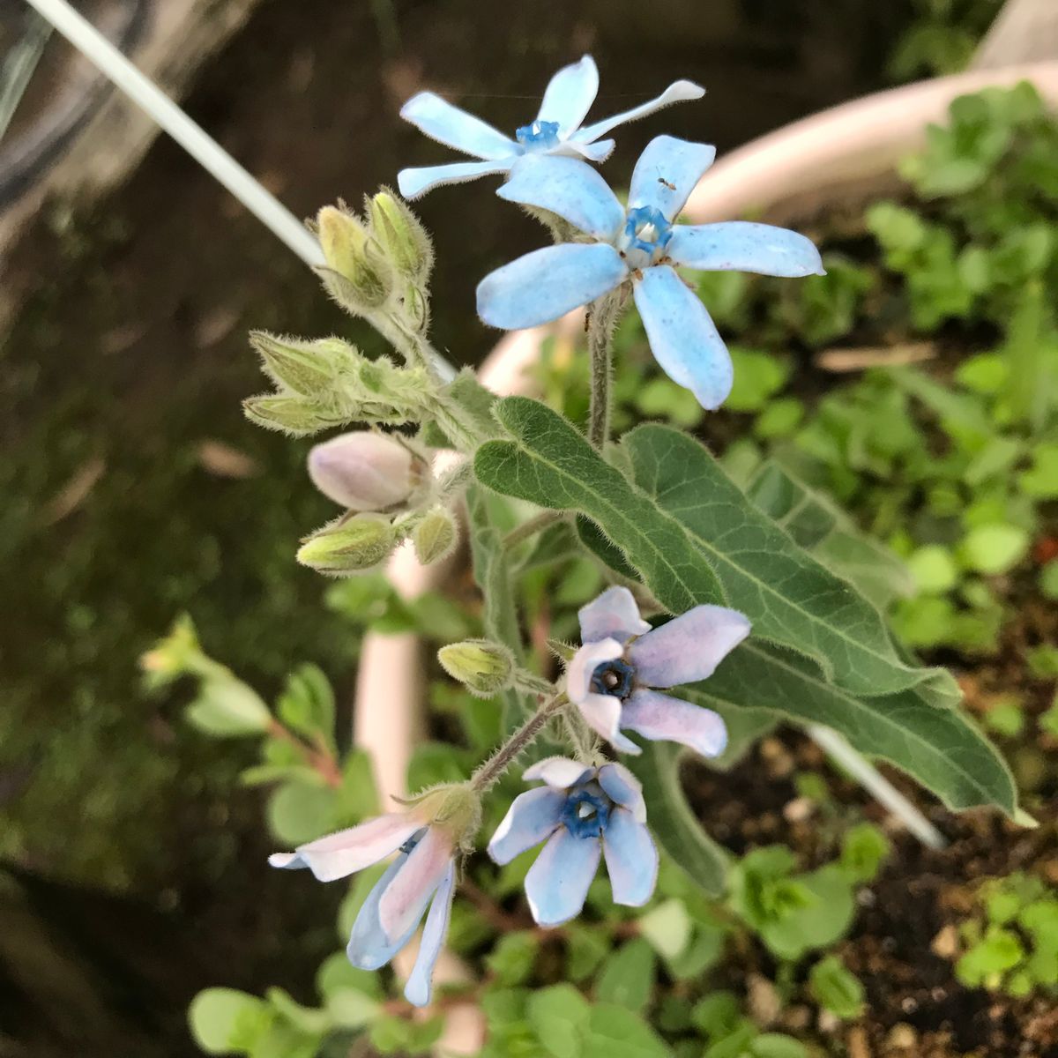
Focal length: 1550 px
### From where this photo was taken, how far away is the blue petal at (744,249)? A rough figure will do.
5 in

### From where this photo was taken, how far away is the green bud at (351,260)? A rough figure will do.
6 in

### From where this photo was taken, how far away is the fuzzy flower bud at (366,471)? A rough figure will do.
6 in

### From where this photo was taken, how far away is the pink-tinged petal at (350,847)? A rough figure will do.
5 in

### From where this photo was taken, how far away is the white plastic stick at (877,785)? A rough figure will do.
7 in

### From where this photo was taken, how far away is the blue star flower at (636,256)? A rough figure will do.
5 in

